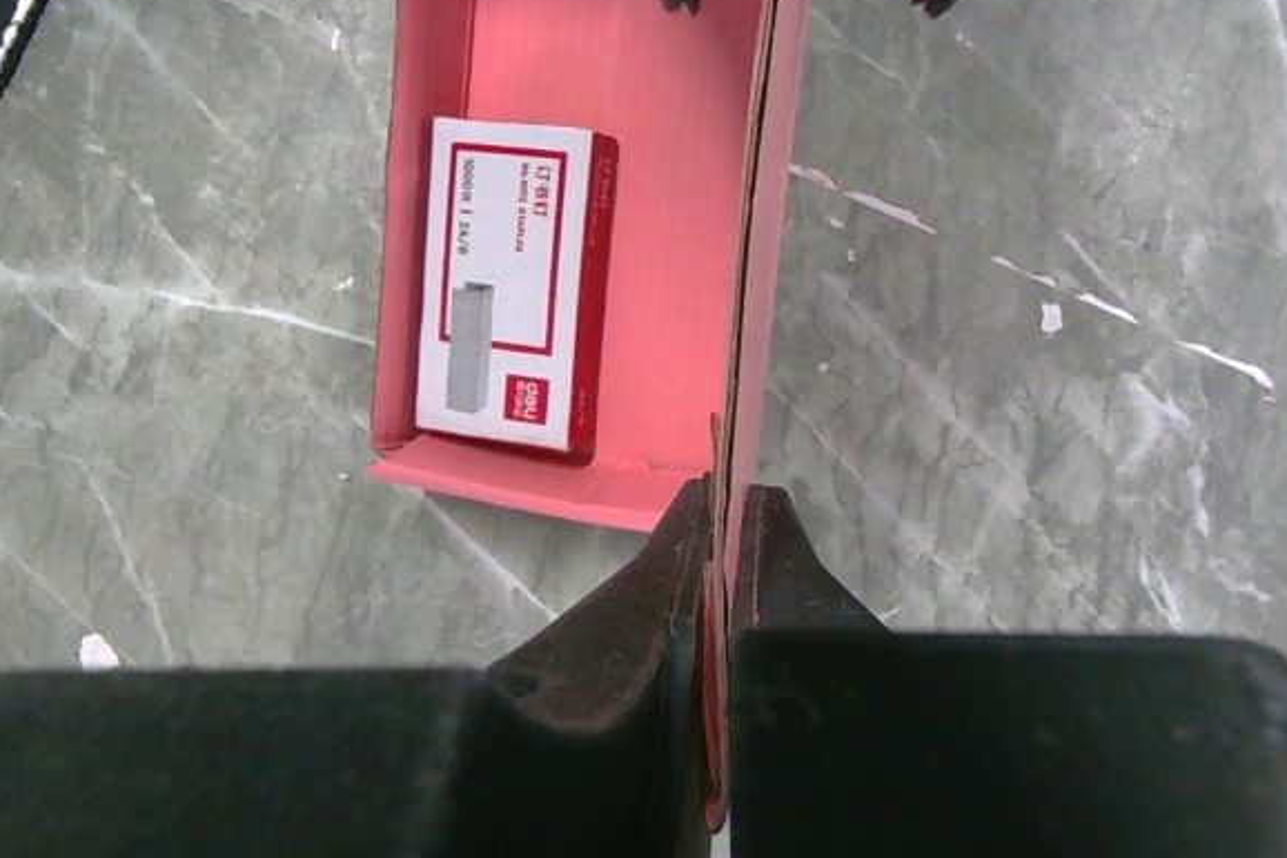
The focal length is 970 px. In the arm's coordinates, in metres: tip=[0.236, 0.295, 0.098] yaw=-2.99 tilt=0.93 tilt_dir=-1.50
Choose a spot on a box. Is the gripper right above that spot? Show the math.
Box: at (519, 199)
Where the gripper would land: (715, 484)
Error right in the image ≈ -0.042 m
Error up in the image ≈ 0.062 m
Image right, in the arm's axes = (cos(yaw), sin(yaw)) = (cos(-2.99), sin(-2.99)) = (-0.989, -0.151)
Image up, in the arm's axes = (-sin(yaw), cos(yaw)) = (0.151, -0.989)
Move = error right × image right + error up × image up = -0.042 × (-0.989, -0.151) + 0.062 × (0.151, -0.989) = (0.051, -0.055) m
Goal = tip + move = (0.236, 0.295) + (0.051, -0.055) = (0.287, 0.240) m
Length of the move = √(0.051² + (-0.055)²) = 0.075 m
Lined up (within 0.02 m)? 0.075 ≥ 0.02, so no
